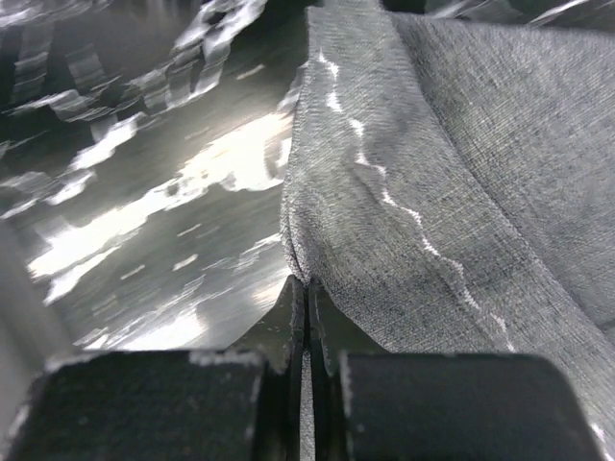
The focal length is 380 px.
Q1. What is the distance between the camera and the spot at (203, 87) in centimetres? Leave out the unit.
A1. 15.3

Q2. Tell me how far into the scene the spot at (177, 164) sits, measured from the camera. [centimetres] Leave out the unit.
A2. 16.3

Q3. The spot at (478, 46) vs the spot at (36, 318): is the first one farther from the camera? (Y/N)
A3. N

